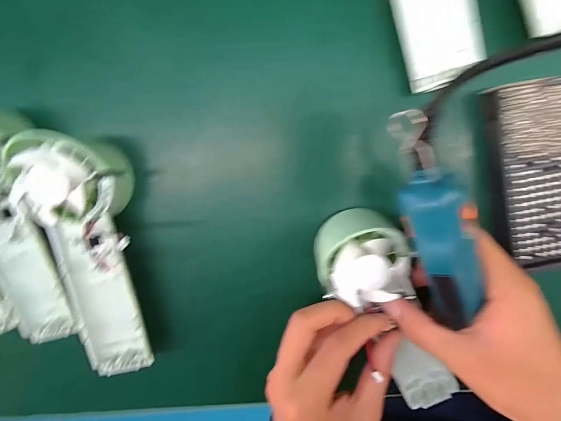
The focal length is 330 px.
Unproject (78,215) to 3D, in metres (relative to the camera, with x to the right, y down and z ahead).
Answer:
(-0.141, 0.004, 0.244)

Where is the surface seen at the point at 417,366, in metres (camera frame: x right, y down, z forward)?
(0.119, 0.134, 0.279)

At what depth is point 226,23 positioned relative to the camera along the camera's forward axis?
403 millimetres

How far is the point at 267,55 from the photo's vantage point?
0.44 metres

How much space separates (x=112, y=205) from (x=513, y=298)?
27.5 centimetres

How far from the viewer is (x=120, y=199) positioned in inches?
9.95

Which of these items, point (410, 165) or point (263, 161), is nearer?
point (410, 165)

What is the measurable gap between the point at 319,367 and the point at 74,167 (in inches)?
8.07

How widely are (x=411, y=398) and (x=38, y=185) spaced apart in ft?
1.05

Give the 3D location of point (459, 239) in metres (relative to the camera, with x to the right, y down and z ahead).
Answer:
(0.101, 0.016, 0.181)

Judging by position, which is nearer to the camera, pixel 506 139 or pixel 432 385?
pixel 506 139

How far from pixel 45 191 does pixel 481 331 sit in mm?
293

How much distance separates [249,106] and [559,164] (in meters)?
0.34

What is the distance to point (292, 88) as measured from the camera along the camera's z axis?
1.536ft

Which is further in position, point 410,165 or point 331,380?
point 331,380

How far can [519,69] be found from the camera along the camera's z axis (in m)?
0.25

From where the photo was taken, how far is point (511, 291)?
197mm

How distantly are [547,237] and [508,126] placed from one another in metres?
0.09

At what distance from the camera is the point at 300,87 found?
473 millimetres

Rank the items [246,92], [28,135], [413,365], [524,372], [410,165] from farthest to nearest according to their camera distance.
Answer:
[246,92] → [413,365] → [28,135] → [524,372] → [410,165]

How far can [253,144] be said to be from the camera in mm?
457

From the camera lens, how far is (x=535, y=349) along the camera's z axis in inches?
7.63

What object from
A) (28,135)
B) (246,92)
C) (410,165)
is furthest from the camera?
(246,92)
